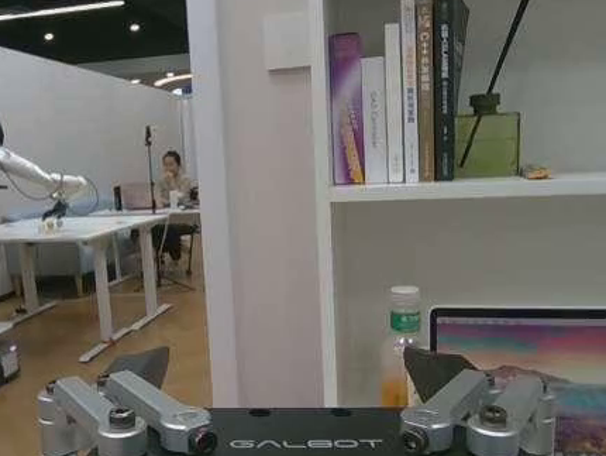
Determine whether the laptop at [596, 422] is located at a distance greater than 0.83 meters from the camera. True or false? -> False.
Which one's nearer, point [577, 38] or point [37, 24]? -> Checking point [577, 38] against point [37, 24], the one with less depth is point [577, 38].
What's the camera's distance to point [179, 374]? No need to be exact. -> The z-distance from the camera to point [179, 374] is 2.9 meters.
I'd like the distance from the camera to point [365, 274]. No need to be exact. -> Point [365, 274] sits 1.0 meters from the camera.
